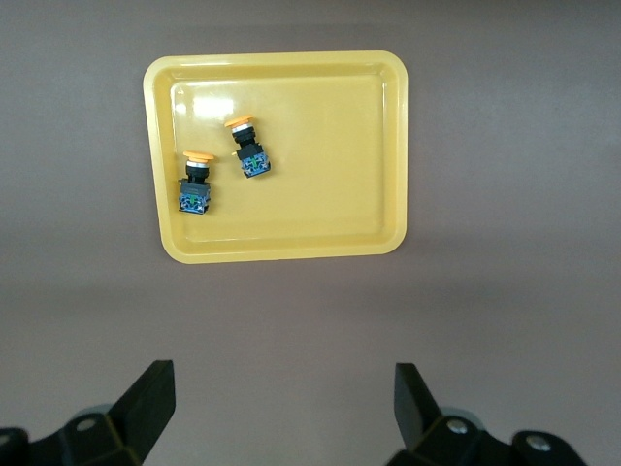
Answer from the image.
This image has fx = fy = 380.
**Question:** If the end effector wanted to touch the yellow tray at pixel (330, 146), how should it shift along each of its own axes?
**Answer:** 0.038 m right, 0.139 m up, 0.373 m forward.

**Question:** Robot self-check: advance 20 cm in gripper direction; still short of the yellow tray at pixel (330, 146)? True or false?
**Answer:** True.

